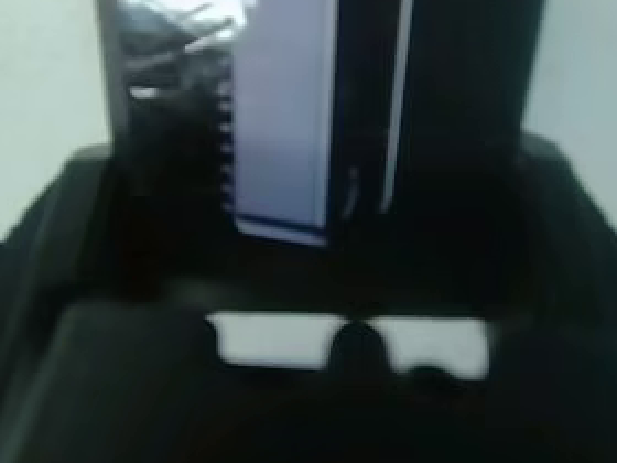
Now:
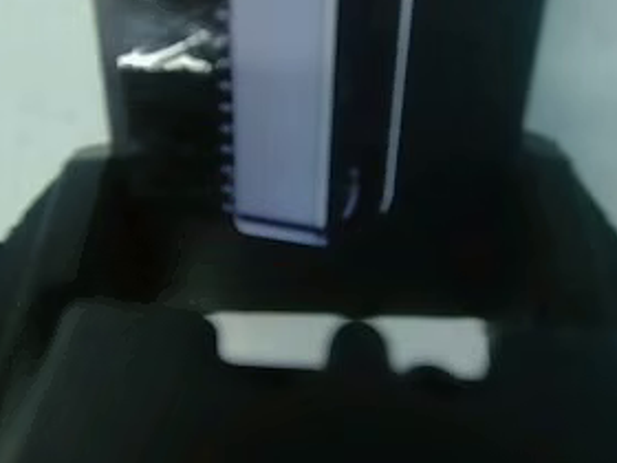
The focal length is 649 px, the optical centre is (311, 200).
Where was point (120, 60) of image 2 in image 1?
moved
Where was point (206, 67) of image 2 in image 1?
moved
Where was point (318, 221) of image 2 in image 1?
moved
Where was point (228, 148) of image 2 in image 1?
moved
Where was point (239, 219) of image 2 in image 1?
moved
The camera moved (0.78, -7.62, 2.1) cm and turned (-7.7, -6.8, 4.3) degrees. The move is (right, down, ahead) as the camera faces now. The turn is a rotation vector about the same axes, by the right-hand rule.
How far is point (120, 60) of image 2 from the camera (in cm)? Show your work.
Match in image 1: it moved, so can't triangulate
Depth ≈ 8.7 cm
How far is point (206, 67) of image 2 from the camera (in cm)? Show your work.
Match in image 1: it moved, so can't triangulate
Depth ≈ 8.7 cm
